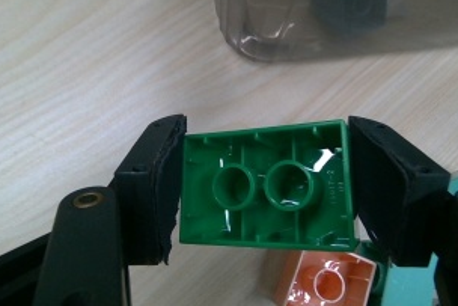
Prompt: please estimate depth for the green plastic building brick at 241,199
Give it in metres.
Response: 0.093 metres.

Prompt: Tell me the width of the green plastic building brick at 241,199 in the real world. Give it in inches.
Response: 1.2 inches.

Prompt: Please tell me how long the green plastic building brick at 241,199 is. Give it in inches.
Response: 1.8 inches.

